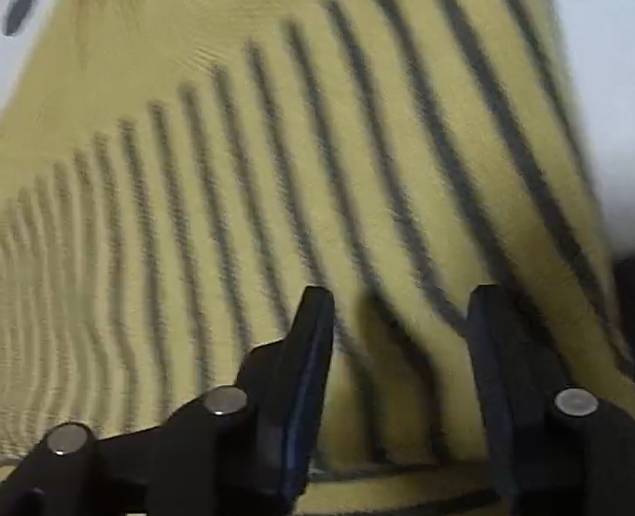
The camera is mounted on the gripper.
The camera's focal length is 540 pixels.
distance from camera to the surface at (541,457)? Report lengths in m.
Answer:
0.071
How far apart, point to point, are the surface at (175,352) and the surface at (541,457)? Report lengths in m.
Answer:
0.147
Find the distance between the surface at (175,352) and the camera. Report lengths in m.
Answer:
0.191
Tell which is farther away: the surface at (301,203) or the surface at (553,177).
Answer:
surface at (301,203)
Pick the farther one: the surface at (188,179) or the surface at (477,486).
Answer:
surface at (188,179)
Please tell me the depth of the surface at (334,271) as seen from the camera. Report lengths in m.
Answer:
0.162
